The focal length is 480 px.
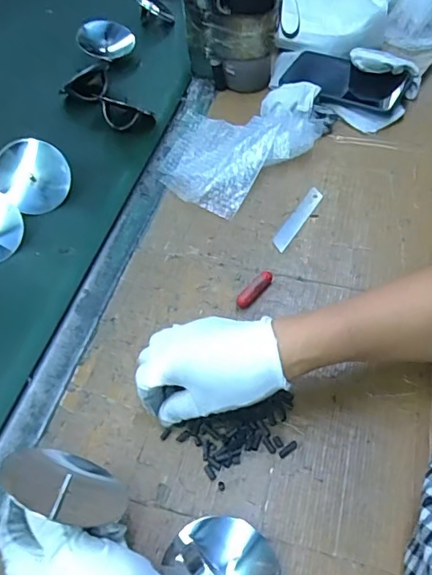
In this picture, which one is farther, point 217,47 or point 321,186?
point 217,47

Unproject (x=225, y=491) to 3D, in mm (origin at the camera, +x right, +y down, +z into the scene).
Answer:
(7, 159, 367)

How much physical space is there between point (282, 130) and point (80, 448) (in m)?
0.409

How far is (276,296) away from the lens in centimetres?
47.7

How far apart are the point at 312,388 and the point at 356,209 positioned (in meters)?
0.229

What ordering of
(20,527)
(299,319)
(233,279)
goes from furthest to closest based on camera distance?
(233,279) → (299,319) → (20,527)

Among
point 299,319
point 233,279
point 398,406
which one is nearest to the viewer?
point 299,319

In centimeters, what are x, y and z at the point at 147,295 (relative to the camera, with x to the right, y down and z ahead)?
(-7.0, 0.8, 48.8)

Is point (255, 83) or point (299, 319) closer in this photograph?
point (299, 319)

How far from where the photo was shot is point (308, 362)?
0.346m

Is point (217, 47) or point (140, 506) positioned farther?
point (217, 47)

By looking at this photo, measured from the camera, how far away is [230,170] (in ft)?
1.826

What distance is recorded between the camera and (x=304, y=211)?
546 millimetres

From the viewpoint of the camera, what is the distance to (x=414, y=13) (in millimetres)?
721

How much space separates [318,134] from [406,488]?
406 mm

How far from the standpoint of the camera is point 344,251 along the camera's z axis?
20.01 inches

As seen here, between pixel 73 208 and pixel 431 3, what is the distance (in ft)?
1.918

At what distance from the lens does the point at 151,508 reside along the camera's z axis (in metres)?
0.364

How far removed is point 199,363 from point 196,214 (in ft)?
0.780

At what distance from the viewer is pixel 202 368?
355 mm

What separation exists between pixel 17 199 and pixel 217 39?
1.099 feet

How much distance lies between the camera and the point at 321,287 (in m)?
0.481

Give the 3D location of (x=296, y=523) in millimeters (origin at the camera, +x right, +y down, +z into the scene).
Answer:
(61, 177, 352)
